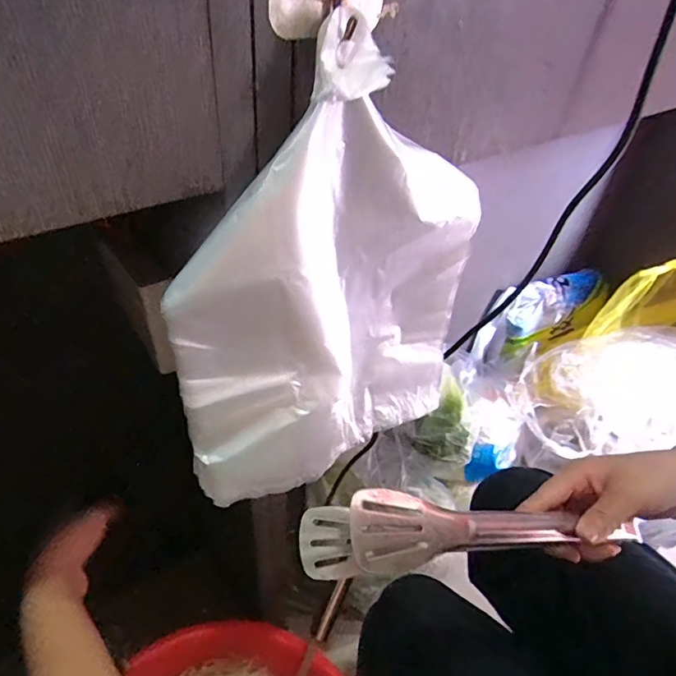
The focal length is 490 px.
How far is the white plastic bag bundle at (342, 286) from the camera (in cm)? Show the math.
Endpoints: (345, 7), (222, 507)
Physical span: about 29.3 cm
Apparent span = sqrt((345 - 222)^2 + (507 - 7)^2) = 515 px
Depth = focal length * physical span / apparent span = 490 * 29.3 / 515 = 27.9 cm
